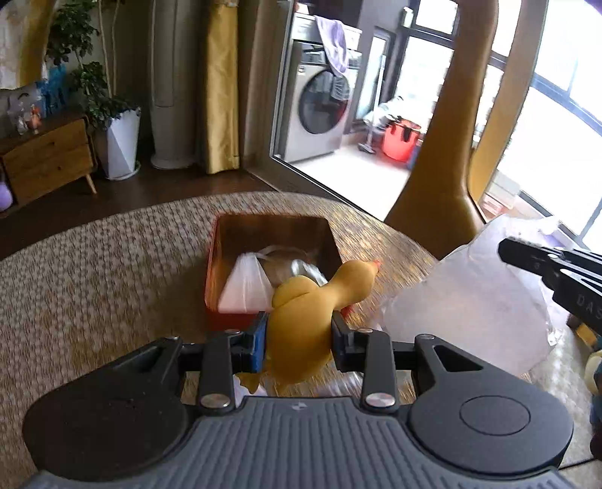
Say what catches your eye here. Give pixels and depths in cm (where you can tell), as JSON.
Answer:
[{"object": "thin clear plastic bag", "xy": [467, 300]}, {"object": "yellow rubber duck", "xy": [301, 320], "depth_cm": 12.6}, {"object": "tabletop", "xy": [94, 264], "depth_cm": 38.2}, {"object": "red box", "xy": [271, 240], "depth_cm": 46.2}]

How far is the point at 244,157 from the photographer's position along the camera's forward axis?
1.54m

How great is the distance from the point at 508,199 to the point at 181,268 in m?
2.22

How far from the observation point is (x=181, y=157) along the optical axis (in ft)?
4.90

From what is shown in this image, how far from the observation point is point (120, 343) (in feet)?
0.99

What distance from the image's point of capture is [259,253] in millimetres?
431

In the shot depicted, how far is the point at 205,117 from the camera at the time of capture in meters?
1.27

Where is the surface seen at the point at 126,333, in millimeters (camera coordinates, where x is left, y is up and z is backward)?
(228, -112, -314)

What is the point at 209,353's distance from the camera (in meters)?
0.08

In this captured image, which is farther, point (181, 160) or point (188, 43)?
point (181, 160)

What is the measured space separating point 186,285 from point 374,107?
7.981 ft

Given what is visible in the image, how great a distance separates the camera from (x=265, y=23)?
1.03 m

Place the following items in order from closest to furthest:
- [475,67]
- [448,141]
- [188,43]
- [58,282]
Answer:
[58,282] < [475,67] < [448,141] < [188,43]

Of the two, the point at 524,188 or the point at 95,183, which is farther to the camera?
the point at 524,188

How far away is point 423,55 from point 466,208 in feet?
6.89

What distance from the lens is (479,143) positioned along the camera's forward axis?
0.74 m

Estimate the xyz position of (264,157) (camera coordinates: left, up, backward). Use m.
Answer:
(0.188, 0.524, -1.537)
